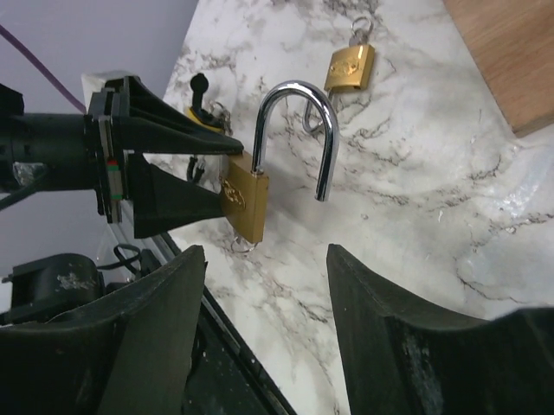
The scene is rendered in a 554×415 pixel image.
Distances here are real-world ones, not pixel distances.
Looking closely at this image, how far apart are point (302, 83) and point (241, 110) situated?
0.202 metres

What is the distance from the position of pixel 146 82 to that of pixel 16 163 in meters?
0.396

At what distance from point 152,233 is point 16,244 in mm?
453

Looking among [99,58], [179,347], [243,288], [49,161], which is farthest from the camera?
[99,58]

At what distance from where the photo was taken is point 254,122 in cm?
34.9

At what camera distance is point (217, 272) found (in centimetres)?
34.8

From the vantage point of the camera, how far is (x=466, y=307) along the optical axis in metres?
0.179

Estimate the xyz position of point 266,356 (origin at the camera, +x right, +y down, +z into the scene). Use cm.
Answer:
(-1.1, 12.1, 27.8)

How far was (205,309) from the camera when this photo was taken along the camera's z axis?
0.357 metres

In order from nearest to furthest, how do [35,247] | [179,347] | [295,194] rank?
[179,347], [295,194], [35,247]

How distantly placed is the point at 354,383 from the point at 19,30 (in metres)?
0.586

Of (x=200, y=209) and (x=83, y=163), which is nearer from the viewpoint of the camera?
(x=83, y=163)

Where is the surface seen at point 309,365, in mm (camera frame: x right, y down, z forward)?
(22, 113, 245)

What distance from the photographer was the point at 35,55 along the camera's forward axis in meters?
0.468

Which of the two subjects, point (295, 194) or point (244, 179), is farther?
point (295, 194)

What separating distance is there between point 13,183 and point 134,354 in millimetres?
212

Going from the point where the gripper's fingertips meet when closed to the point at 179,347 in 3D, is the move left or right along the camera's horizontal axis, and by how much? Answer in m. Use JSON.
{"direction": "left", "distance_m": 0.026}

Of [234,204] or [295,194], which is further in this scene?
[295,194]

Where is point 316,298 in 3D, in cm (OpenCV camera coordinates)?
(2.7, 6.6, 25.2)

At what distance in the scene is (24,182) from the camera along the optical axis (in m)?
0.222

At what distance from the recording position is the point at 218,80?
0.419 metres

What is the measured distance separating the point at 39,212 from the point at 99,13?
32.8cm

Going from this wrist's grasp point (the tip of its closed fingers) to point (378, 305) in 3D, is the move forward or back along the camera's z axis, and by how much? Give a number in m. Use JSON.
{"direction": "back", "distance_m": 0.066}

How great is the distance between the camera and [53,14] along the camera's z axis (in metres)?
0.463

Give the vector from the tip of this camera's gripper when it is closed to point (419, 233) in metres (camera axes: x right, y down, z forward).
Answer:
(0.090, -0.005, 0.055)

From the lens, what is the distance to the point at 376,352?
3.09 inches

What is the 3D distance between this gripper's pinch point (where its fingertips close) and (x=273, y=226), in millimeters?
151
